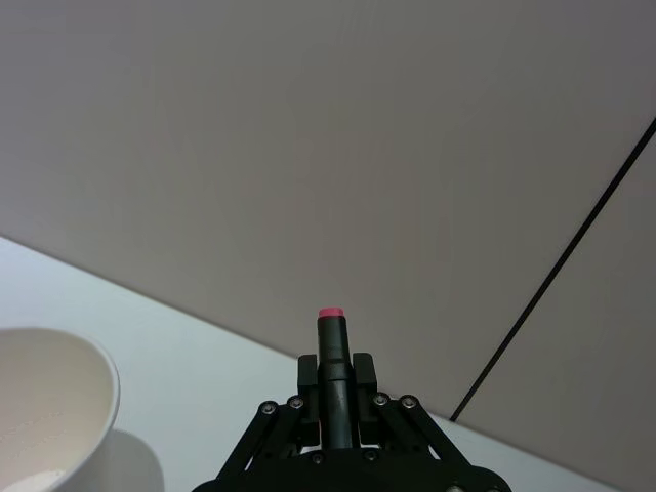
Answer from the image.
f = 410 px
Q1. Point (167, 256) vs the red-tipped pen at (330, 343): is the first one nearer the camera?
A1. no

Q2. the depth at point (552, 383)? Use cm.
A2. ~28.3 cm

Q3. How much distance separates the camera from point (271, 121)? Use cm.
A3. ~25.6 cm

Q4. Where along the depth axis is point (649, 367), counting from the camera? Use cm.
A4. ~25.2 cm

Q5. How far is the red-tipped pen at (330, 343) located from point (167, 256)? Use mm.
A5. ~241 mm

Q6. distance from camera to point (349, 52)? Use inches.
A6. ~8.7 in

